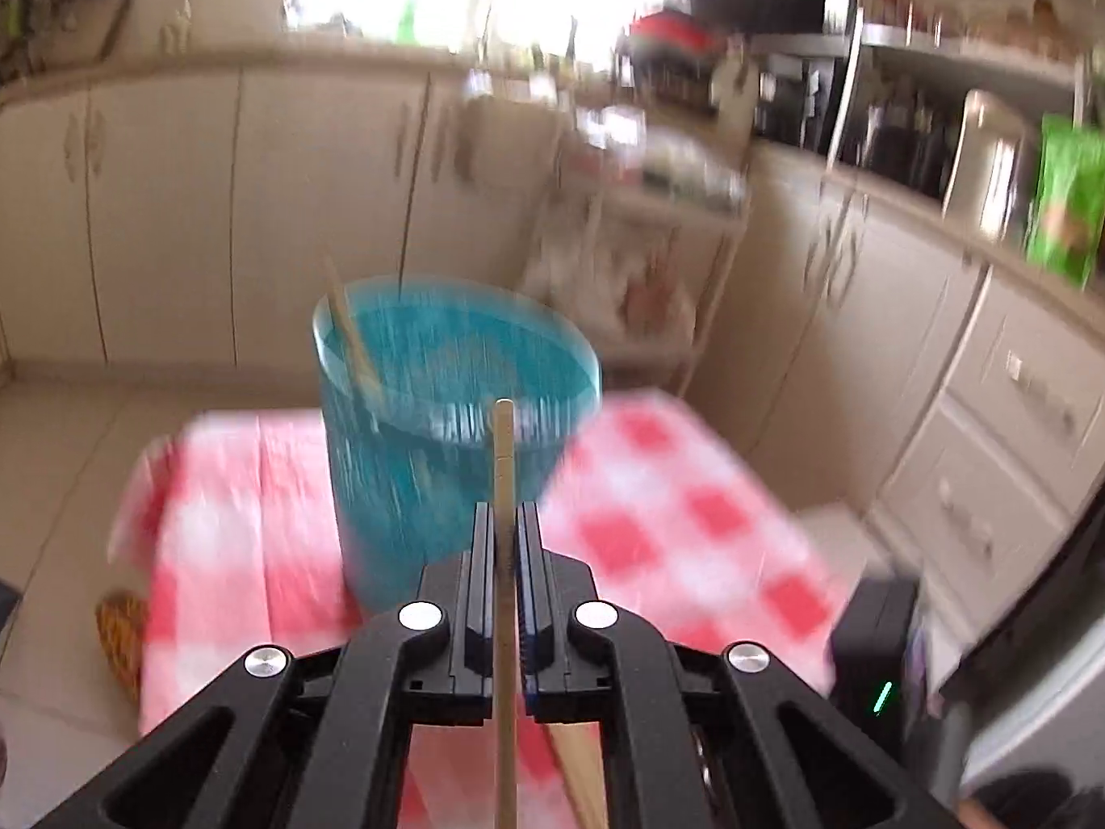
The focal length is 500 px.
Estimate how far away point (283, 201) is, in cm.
88.9
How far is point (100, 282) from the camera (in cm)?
85.8
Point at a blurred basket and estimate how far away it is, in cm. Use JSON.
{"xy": [455, 432], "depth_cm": 18.6}
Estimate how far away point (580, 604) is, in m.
0.08
